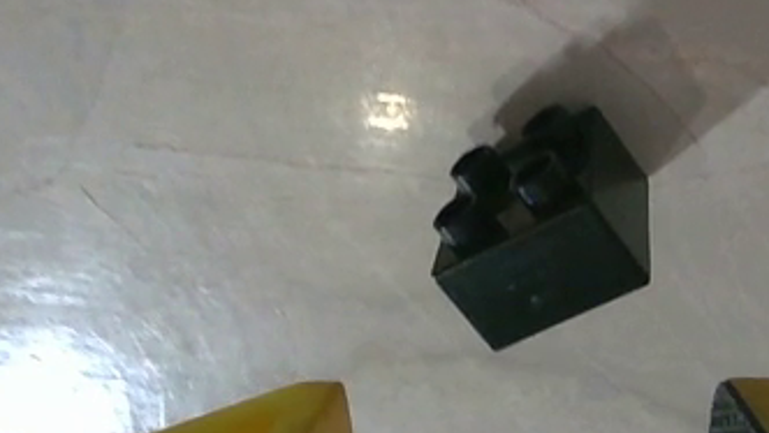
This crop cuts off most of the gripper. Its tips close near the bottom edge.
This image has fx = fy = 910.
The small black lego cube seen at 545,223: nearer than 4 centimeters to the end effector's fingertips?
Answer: No.
